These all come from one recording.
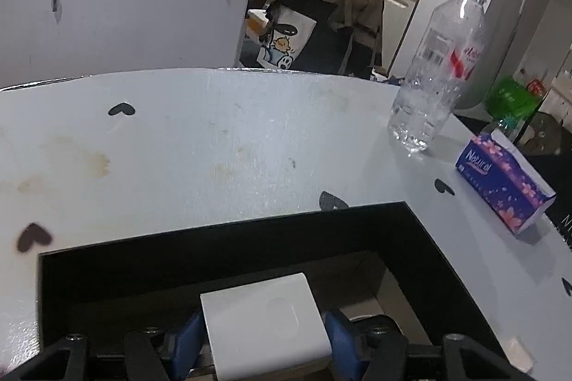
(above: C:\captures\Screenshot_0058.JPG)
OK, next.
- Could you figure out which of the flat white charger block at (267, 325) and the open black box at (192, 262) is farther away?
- Comparing the open black box at (192, 262) and the flat white charger block at (267, 325), the more distant object is the open black box.
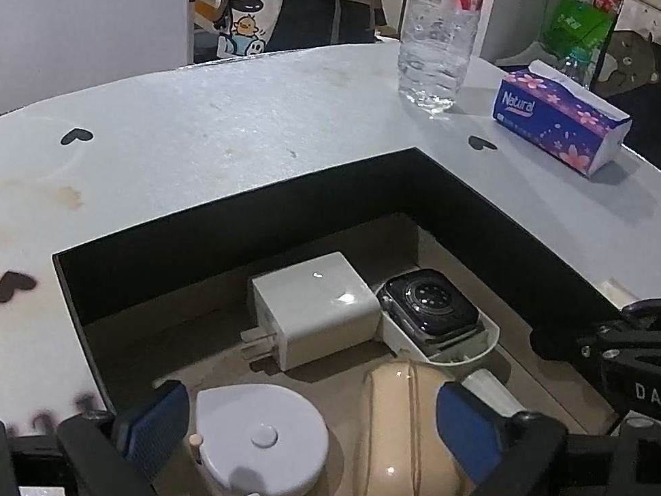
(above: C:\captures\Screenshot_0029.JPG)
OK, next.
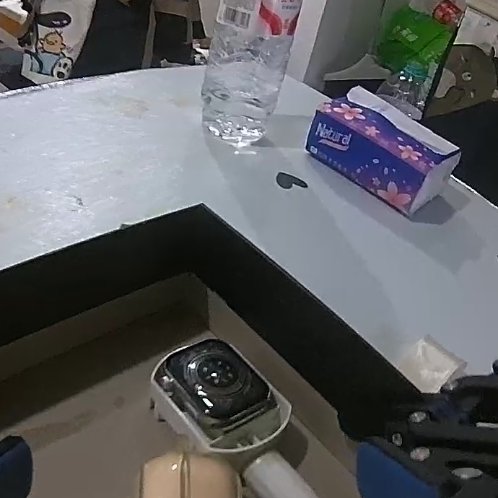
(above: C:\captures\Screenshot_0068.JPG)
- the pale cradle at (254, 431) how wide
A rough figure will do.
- A gripper closing on the pale cradle at (254, 431) needs an opening of about 0.06 metres.
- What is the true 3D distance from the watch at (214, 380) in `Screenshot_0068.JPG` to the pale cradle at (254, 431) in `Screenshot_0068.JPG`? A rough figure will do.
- In the real scene, the watch at (214, 380) in `Screenshot_0068.JPG` and the pale cradle at (254, 431) in `Screenshot_0068.JPG` are separated by 0.03 metres, point to point.
